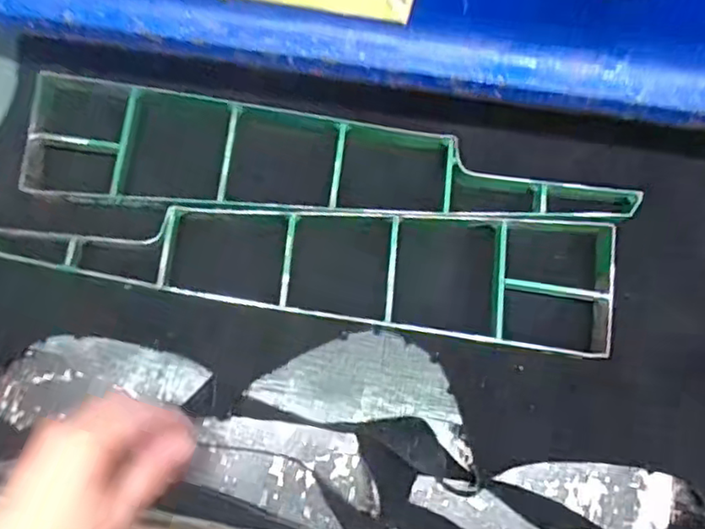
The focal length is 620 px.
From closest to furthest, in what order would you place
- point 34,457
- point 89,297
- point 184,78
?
point 34,457 < point 89,297 < point 184,78

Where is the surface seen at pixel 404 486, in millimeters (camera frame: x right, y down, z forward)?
(40, 172, 485)

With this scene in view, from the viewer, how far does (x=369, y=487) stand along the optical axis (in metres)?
0.490

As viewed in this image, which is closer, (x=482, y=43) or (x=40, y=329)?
(x=482, y=43)

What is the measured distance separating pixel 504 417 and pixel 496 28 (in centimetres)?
28.6

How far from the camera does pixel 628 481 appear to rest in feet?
1.659

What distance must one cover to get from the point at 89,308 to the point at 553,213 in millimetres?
374

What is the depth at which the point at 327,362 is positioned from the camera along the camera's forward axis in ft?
1.602

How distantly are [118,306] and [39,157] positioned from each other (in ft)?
0.452

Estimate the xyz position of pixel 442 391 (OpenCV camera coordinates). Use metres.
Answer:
(0.070, 0.099, 0.489)

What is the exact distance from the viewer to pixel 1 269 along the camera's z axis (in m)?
0.484

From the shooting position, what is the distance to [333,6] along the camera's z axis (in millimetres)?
391

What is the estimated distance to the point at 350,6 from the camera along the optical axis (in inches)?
15.39

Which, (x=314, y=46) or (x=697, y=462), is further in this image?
(x=697, y=462)

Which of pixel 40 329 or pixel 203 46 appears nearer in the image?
pixel 203 46

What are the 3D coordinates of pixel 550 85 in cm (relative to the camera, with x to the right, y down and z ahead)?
(13.2, -12.0, 42.8)

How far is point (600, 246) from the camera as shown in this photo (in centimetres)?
50.5

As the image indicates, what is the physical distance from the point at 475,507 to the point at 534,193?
0.252 meters

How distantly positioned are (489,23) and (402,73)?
6.4cm

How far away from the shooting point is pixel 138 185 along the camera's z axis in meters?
0.498

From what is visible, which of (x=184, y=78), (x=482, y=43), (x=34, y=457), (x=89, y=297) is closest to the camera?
(x=34, y=457)

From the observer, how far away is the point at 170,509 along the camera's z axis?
481 mm

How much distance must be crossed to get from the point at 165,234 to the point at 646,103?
0.353 meters
